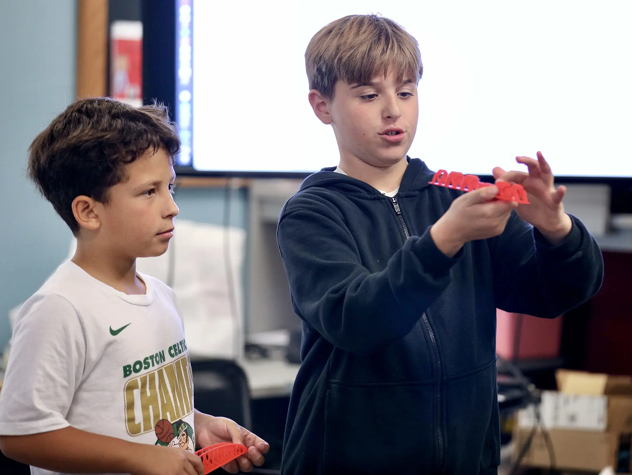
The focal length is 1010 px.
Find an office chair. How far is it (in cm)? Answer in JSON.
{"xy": [222, 389], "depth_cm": 222.2}
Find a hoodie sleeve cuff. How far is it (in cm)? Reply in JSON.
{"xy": [432, 255], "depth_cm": 131.4}
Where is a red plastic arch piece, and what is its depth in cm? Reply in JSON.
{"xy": [477, 184], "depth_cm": 136.4}
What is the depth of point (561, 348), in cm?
312.9
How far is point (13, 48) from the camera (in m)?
2.89
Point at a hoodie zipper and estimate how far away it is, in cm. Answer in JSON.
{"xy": [432, 340], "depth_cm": 149.3}
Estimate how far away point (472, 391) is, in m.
1.52
